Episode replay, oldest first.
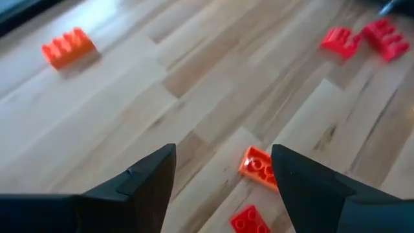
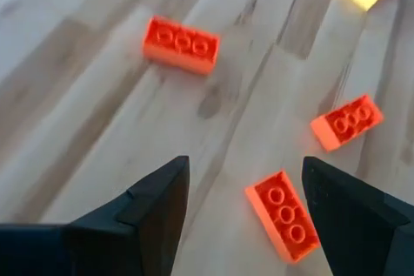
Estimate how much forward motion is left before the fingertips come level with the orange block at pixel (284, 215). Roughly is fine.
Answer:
It's 87 mm.
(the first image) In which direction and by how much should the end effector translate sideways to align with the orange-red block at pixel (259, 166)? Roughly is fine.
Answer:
Maybe 48 mm right.
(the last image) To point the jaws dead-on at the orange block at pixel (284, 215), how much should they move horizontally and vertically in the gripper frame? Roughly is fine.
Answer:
Shift it 36 mm right and 90 mm down.
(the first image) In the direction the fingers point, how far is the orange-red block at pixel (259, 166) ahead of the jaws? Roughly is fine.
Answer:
About 110 mm, forward only.
